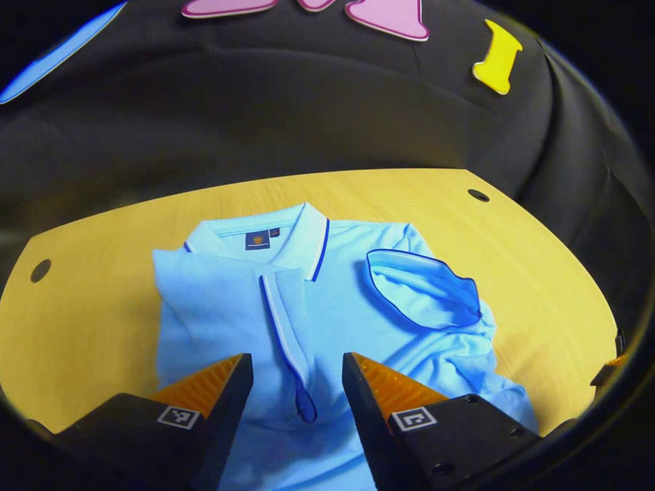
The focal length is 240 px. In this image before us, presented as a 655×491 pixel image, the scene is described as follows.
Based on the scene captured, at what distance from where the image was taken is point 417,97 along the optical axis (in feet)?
1.02

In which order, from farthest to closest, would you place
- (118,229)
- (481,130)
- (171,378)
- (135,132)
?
(481,130) > (118,229) > (135,132) > (171,378)

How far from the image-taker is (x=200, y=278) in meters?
0.20

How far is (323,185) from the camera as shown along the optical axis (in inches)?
14.96

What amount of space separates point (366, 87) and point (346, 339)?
14.35 inches

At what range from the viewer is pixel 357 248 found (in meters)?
0.27

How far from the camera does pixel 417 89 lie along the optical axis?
297 millimetres

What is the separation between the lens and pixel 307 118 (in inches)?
11.53

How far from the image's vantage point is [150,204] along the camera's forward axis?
30.2 centimetres

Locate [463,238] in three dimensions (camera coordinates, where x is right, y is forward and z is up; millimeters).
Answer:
(208, 320, 14)

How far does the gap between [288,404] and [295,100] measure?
37.0 centimetres

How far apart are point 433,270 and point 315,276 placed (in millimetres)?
119

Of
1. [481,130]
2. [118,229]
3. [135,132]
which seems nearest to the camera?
[135,132]

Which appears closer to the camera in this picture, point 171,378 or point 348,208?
point 171,378

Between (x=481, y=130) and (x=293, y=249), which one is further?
(x=481, y=130)

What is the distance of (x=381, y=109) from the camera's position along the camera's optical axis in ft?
1.04

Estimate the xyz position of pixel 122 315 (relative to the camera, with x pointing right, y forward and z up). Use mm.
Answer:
(-197, 158, -78)

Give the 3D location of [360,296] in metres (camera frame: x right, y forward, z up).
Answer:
(0.032, 0.219, -0.055)

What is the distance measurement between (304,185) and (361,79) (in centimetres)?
21.6

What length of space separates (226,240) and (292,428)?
0.735ft

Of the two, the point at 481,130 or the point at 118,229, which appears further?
the point at 481,130

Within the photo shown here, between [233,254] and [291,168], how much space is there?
206 millimetres

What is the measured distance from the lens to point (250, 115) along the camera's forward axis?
0.849ft
